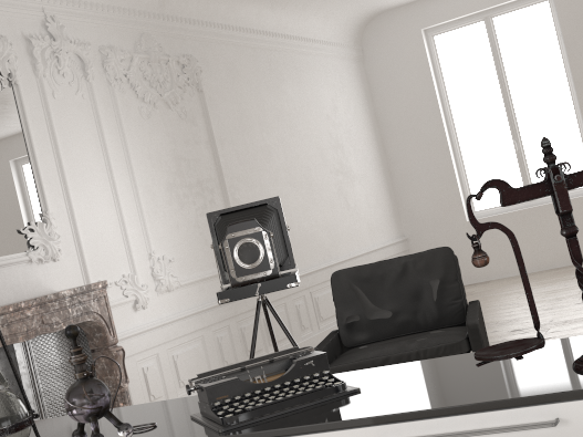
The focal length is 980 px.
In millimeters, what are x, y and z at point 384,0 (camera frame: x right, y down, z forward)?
(1179, -2767, 12430)

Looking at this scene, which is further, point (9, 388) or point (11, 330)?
point (9, 388)

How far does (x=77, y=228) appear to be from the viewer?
23.7 ft

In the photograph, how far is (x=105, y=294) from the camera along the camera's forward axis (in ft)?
21.8

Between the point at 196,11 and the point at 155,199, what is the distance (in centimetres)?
222

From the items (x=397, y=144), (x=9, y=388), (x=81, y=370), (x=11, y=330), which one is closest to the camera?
(x=81, y=370)

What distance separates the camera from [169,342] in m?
7.98

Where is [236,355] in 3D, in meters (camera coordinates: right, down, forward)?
(-0.50, 1.24, 8.85)

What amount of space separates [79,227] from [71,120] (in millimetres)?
850

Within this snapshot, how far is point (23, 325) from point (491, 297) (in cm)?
647

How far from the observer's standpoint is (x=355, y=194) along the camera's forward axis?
39.9 ft

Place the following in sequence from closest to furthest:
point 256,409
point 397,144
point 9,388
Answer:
point 256,409
point 9,388
point 397,144

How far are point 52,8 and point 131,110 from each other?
110 cm

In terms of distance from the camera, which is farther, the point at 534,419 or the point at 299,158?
the point at 299,158

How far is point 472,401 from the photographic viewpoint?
6.44ft

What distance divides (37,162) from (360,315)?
8.59ft

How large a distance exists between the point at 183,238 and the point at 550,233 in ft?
19.2

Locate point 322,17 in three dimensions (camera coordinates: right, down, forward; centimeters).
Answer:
(38, -247, 1200)

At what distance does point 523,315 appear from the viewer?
907cm

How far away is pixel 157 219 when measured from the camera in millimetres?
8228

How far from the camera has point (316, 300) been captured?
10.5 metres

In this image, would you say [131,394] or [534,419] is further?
[131,394]

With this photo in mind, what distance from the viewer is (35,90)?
719cm
